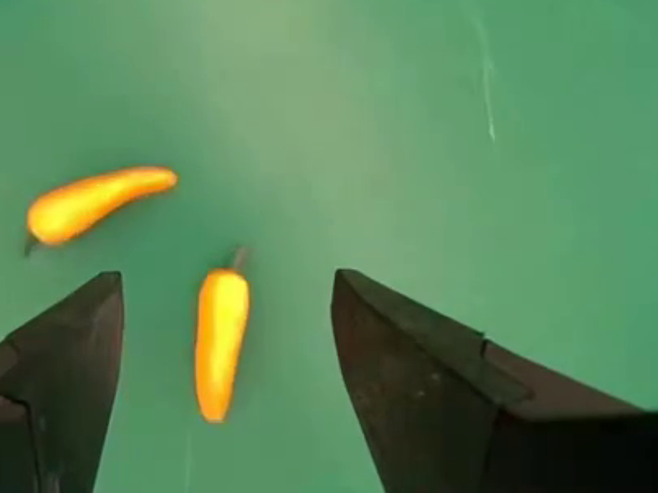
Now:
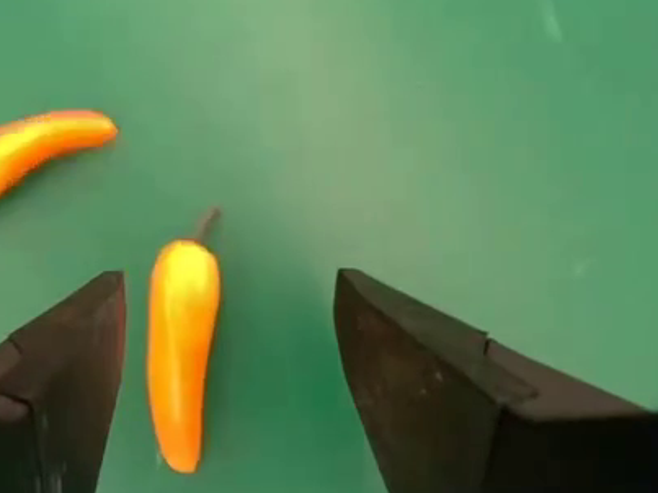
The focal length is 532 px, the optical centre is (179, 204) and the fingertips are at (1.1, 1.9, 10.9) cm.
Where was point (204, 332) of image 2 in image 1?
[236, 335]
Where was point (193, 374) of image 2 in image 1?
[227, 363]
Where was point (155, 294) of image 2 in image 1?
[202, 308]
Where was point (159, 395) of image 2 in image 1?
[202, 373]
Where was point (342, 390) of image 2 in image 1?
[342, 390]
